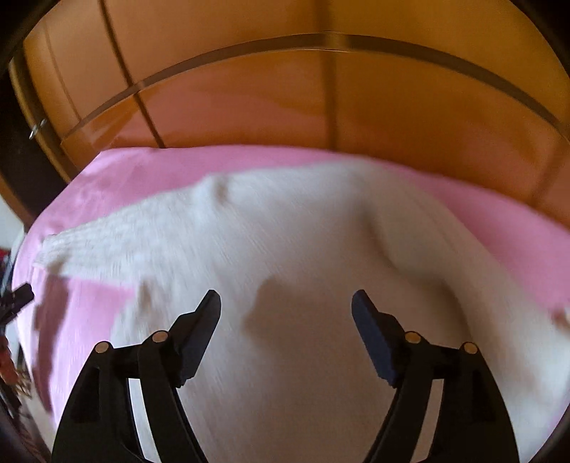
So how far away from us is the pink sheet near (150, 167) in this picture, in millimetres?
I'd say 324 mm.

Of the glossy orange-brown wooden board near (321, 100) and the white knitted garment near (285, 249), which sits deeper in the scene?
The farther one is the glossy orange-brown wooden board.

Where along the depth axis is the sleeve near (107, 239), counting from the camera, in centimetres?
It's roughly 24.0 cm from the lens.

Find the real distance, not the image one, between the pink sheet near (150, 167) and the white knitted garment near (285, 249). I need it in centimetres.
Estimated: 30.7 cm.

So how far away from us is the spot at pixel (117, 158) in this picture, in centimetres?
It's 38.4 cm away.

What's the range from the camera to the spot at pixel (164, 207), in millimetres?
I'd estimate 252 mm.

